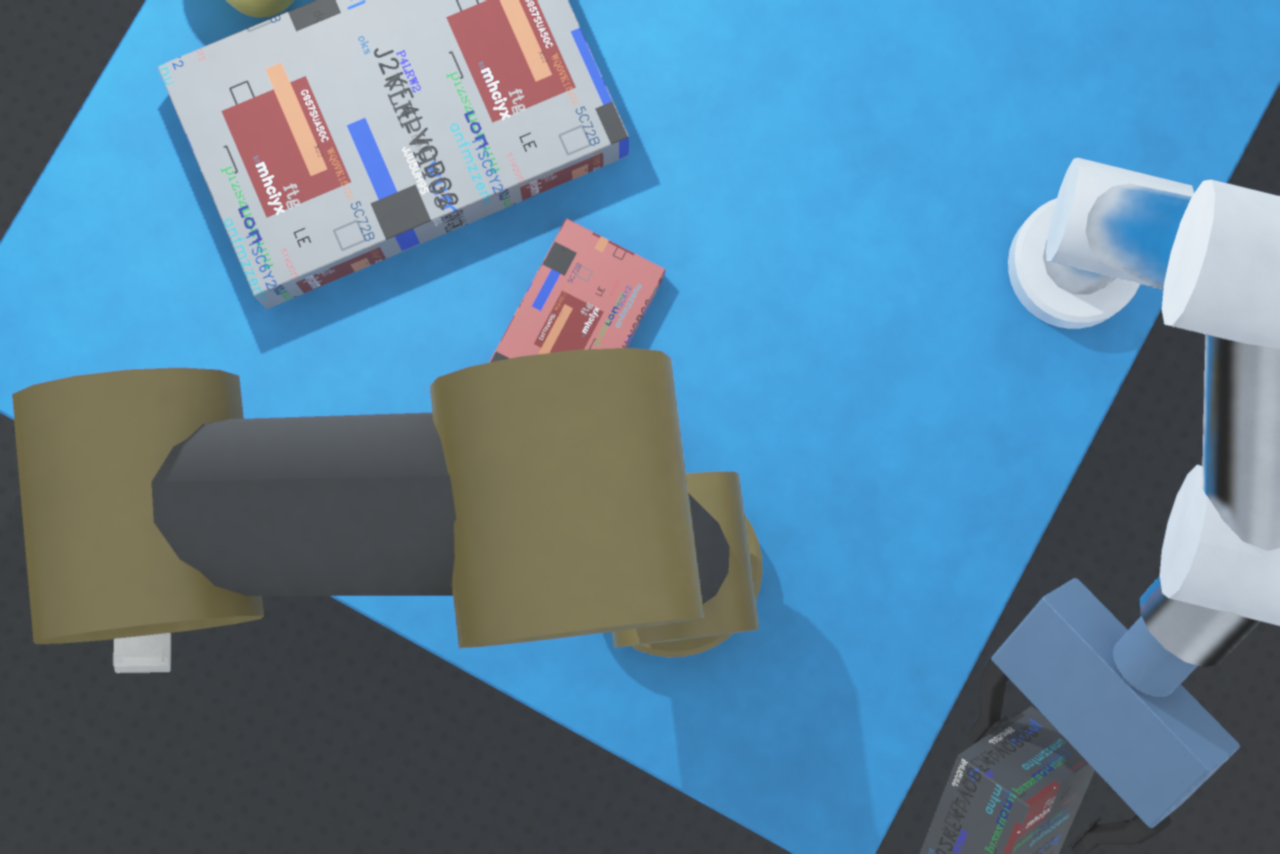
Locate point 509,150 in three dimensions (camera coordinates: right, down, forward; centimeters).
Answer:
(-9.9, -20.9, 154.1)

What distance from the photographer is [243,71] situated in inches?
60.85

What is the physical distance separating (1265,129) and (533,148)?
1.121 meters

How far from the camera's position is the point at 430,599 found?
5.109 feet

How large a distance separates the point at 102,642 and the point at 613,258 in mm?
953

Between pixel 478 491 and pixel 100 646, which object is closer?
pixel 478 491

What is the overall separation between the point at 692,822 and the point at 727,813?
27.36 inches

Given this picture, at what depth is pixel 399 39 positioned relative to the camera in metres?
1.550

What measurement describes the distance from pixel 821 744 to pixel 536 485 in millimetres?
793

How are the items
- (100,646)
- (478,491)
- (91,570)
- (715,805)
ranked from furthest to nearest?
(100,646), (715,805), (91,570), (478,491)

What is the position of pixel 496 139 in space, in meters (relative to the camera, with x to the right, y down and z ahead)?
(-0.108, -0.217, 1.542)

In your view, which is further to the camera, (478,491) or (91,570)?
(91,570)

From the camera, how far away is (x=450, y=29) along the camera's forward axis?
5.091 feet

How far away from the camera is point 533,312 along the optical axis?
156.0 cm

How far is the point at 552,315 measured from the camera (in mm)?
1560

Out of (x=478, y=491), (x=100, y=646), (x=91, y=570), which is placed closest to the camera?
(x=478, y=491)

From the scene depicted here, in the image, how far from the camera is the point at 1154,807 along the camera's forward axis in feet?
3.927

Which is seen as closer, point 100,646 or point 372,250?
point 372,250

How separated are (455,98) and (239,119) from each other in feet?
0.537

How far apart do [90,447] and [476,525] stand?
0.184 meters

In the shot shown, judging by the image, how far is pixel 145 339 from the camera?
157.9 centimetres

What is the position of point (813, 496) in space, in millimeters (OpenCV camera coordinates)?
(134, 54, 1571)

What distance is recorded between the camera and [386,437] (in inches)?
33.67
